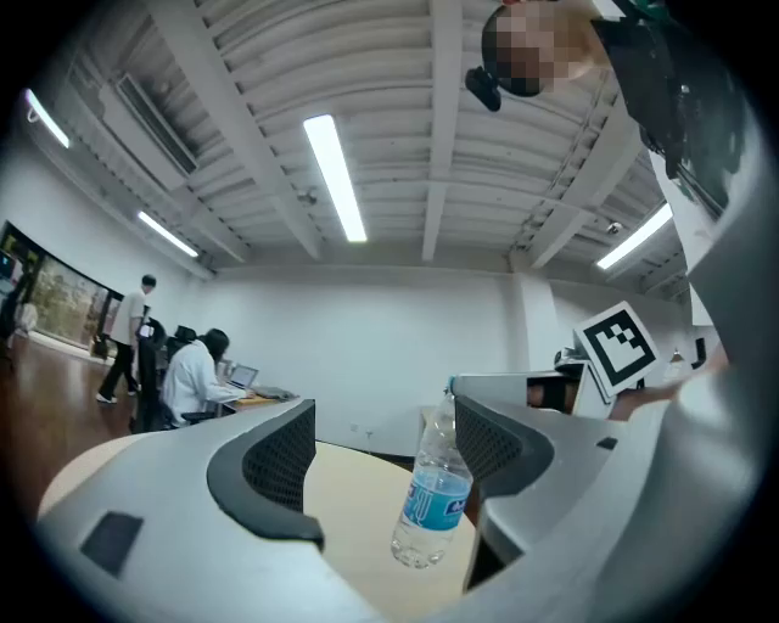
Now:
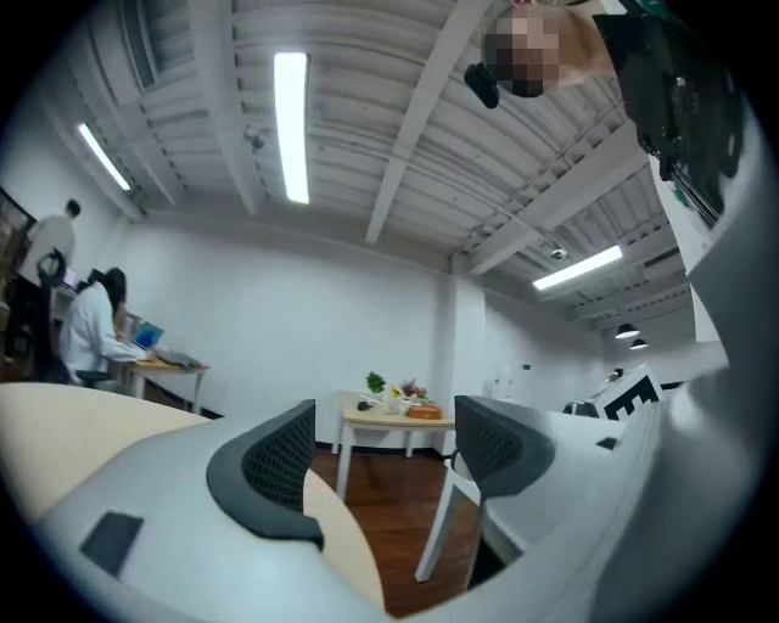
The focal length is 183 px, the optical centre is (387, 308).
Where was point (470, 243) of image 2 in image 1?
[525, 237]
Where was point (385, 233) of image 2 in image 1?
[439, 248]
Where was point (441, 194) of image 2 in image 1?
[484, 198]
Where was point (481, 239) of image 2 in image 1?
[535, 230]
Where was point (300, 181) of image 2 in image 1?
[356, 224]
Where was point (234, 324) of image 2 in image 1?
[317, 355]
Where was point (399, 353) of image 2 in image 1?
[475, 362]
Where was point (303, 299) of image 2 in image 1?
[376, 324]
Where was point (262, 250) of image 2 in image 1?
[330, 286]
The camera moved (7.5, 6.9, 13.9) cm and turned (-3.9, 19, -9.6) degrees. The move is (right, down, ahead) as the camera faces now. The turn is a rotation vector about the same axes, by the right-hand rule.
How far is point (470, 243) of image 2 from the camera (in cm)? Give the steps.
Match in image 1: (525, 237)
Lens distortion: too large to triangulate
Depth by eye ≈ 267.7 cm
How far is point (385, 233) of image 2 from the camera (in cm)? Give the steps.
Match in image 1: (439, 248)
Lens distortion: small
With the camera's turn undone = (439, 248) rotated by (3.9, -19, 9.6) degrees = (388, 241)
Parallax in y = 241 − 233 = 8 px, too small to triangulate
Depth by eye ≈ 270.4 cm
